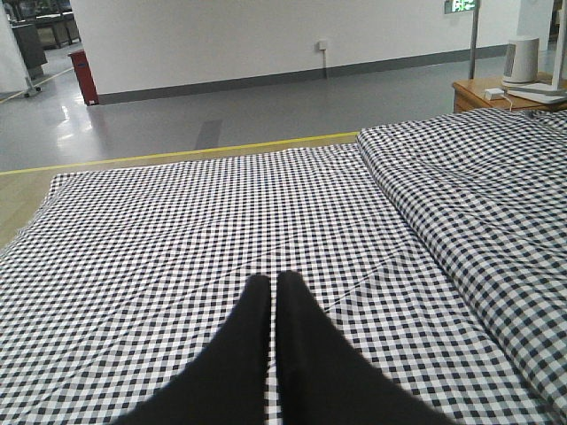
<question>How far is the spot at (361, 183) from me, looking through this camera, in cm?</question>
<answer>approximately 116.5 cm</answer>
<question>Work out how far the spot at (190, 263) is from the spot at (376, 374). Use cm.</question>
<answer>approximately 87.5 cm</answer>
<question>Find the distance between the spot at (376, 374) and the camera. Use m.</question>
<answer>approximately 0.071 m</answer>
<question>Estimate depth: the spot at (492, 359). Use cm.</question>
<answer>approximately 62.1 cm</answer>
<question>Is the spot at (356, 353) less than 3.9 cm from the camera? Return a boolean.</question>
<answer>false</answer>
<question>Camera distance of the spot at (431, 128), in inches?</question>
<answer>approximately 49.9 in</answer>
